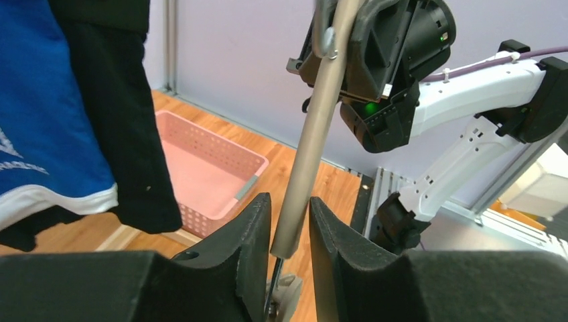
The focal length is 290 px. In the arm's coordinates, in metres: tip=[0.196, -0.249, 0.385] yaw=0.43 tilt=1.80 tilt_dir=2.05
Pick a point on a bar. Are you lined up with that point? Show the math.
Bar: at (315, 121)
Going straight down, the gripper lands at: (287, 200)
Gap right in the image ≈ 0.003 m
Gap up in the image ≈ 0.006 m
Image right, in the arm's axes = (cos(yaw), sin(yaw)) = (cos(0.43), sin(0.43)) = (0.909, 0.417)
Image up, in the arm's axes = (-sin(yaw), cos(yaw)) = (-0.417, 0.909)
Move = gap right × image right + gap up × image up = 0.003 × (0.909, 0.417) + 0.006 × (-0.417, 0.909) = (0.000, 0.007) m
Goal = tip + move = (0.196, -0.249) + (0.000, 0.007) = (0.196, -0.242) m
Distance to move = √(0.000² + 0.007²) = 0.007 m
Lined up (within 0.02 m)? 0.007 < 0.02, so yes
